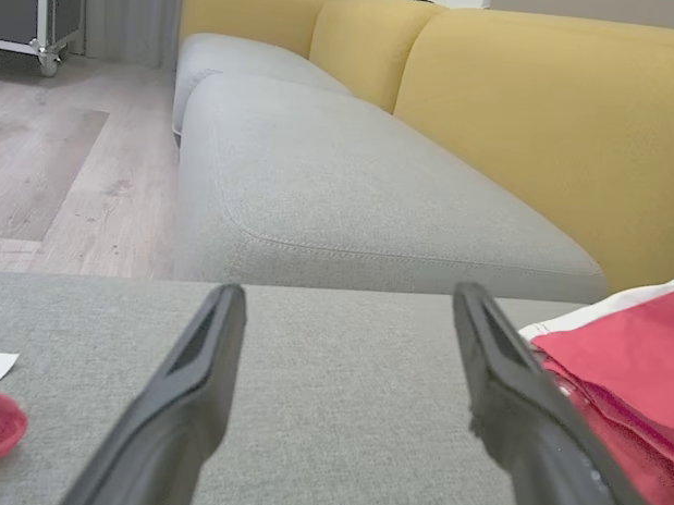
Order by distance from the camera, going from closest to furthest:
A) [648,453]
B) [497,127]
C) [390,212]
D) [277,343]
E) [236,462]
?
[236,462] → [648,453] → [277,343] → [390,212] → [497,127]

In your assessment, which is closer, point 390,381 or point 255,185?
point 390,381

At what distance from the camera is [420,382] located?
304 mm

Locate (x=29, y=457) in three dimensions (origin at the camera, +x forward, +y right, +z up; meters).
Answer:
(0.203, -0.118, -0.079)

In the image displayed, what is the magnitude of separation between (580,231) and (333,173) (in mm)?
422

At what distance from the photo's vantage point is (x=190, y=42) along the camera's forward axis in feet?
7.184

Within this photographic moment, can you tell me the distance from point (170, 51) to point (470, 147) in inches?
104.09

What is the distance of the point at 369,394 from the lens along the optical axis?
0.924ft

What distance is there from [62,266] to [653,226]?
102.5 cm

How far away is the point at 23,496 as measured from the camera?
0.188m

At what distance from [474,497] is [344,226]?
1.337ft

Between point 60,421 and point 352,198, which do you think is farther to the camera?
point 352,198

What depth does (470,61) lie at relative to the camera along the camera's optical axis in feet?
4.081

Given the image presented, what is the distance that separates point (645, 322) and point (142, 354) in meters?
0.295

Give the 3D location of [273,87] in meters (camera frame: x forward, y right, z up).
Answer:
(1.281, -0.150, 0.395)

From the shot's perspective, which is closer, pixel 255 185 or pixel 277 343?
pixel 277 343

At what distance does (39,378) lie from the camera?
0.246 meters

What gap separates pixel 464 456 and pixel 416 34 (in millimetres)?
1550

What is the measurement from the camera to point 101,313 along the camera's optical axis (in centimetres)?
30.9

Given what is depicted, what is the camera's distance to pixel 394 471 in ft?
0.770

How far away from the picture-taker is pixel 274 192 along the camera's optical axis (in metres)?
0.645

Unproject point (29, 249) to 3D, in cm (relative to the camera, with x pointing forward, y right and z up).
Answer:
(106.0, -61.0, 0.5)

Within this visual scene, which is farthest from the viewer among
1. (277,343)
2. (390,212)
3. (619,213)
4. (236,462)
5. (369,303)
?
(619,213)
